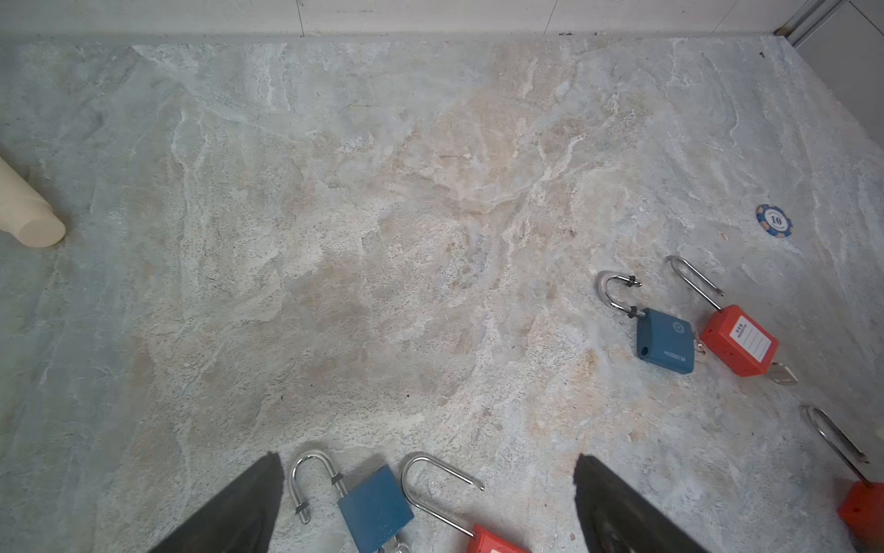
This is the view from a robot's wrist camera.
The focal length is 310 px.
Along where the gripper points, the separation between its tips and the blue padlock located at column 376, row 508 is 57 mm.
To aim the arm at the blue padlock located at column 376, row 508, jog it 30 mm to the left and 113 mm down.
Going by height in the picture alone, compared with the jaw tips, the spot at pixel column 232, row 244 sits higher.
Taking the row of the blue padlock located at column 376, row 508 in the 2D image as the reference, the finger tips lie above it.
